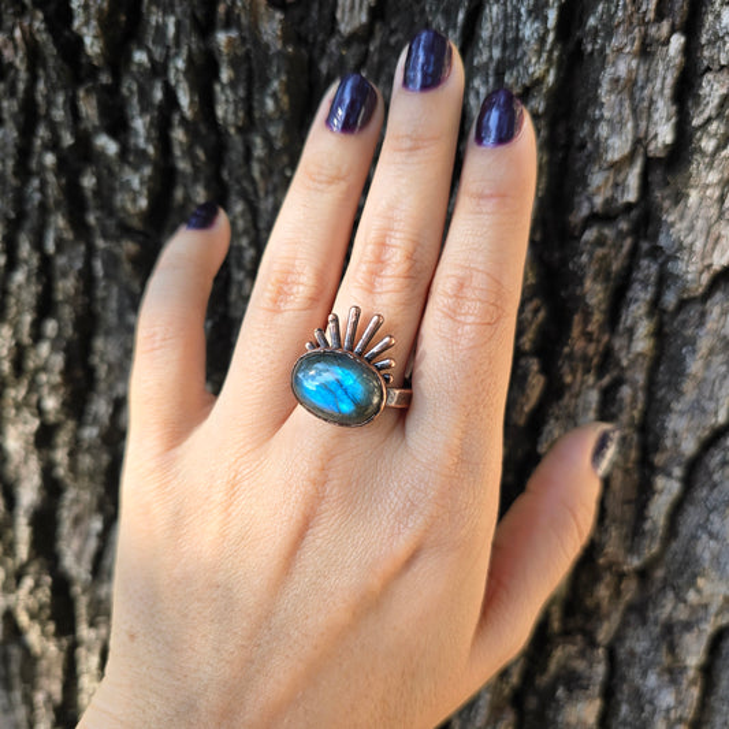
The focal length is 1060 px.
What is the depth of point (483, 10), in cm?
22.1
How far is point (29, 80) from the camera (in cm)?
23.6
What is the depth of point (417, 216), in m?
0.217
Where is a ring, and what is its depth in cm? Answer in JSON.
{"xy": [348, 374], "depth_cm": 20.8}
